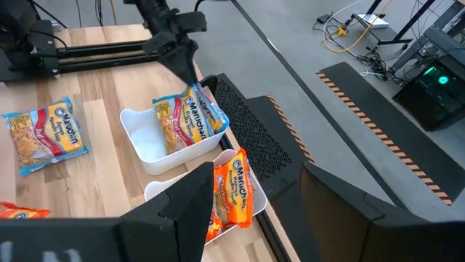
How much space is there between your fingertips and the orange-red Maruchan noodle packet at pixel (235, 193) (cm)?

33.9 centimeters

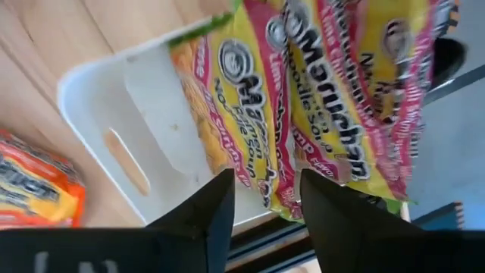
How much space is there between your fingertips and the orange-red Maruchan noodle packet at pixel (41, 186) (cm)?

20.5 centimeters

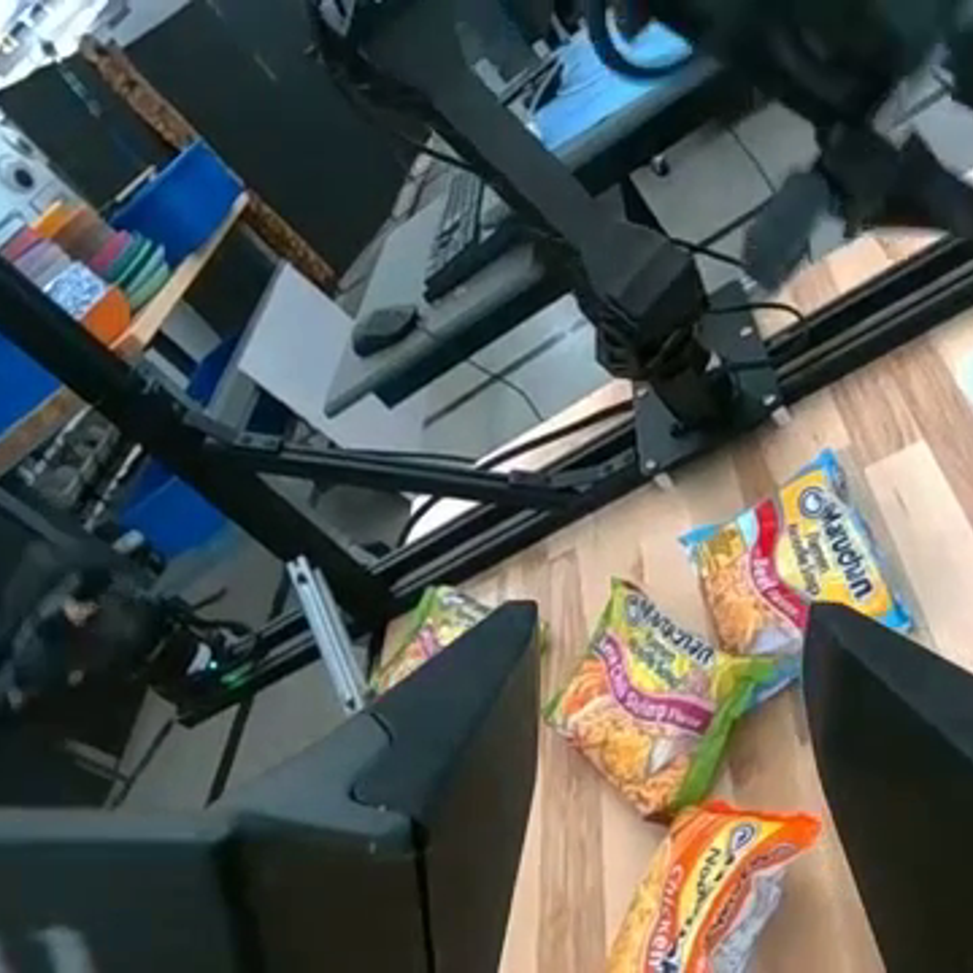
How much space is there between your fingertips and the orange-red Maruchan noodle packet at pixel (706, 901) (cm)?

29.8 centimeters

